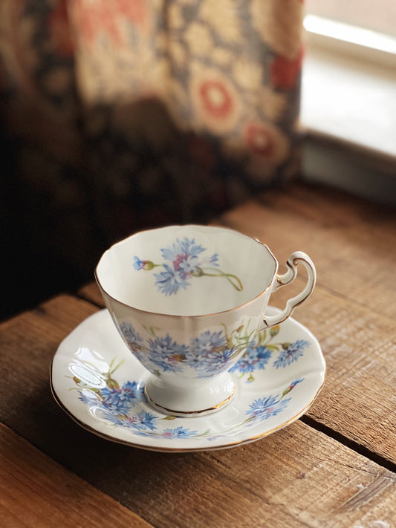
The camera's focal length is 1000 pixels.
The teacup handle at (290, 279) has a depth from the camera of 492 mm.
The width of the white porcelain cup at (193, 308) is 87 mm.
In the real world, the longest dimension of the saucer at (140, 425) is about 134 mm.
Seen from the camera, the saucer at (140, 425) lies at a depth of 483 mm.
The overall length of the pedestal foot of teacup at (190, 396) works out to 44 mm.
